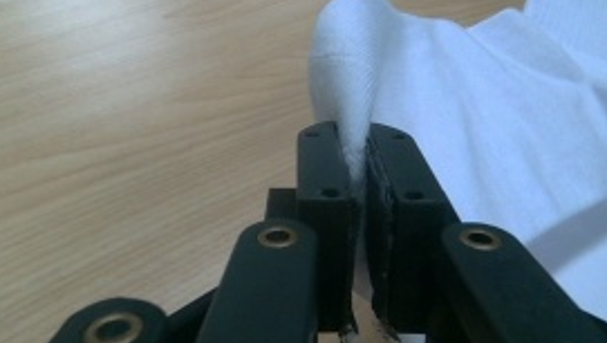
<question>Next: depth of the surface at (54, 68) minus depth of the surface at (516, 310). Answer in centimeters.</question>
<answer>16.0</answer>
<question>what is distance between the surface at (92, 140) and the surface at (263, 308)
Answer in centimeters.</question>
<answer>16.0</answer>
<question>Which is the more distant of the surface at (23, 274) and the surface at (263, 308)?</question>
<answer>surface at (23, 274)</answer>
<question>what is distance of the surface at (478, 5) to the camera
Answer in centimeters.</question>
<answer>28.6</answer>
